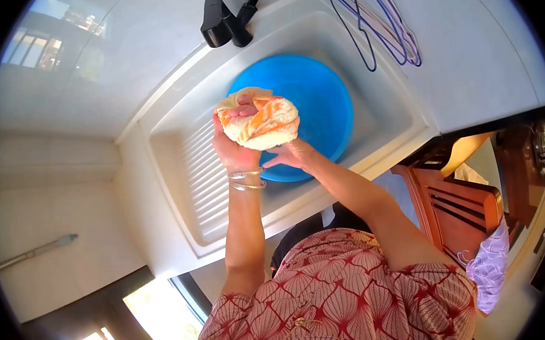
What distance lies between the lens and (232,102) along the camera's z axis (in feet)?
0.97

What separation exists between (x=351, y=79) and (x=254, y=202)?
50.5 cm

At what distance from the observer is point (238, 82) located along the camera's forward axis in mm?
564

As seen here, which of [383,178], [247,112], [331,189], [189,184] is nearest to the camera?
[247,112]

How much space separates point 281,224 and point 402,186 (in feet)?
3.17

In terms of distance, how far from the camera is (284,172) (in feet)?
1.62

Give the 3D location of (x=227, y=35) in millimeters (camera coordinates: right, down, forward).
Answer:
(-74, -223, 251)

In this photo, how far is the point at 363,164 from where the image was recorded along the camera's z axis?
15.63 inches

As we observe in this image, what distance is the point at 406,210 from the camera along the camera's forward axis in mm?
1034

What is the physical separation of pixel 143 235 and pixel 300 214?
0.54 meters

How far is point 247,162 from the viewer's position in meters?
0.29

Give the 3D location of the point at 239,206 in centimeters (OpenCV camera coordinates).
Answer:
(-5.4, 5.9, 30.4)

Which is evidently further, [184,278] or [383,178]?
[383,178]

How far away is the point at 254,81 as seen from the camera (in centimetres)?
56.3

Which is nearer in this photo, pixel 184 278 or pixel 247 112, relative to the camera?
pixel 247 112

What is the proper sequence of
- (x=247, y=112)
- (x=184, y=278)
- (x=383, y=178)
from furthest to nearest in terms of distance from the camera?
(x=383, y=178)
(x=184, y=278)
(x=247, y=112)

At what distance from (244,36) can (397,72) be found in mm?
411

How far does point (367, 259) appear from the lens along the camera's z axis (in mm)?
201

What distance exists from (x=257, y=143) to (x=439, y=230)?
1.02m

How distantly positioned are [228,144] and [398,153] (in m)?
0.38

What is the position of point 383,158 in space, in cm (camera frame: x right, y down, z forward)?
(25.6, -2.8, 39.0)

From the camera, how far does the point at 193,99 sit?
1.731 feet
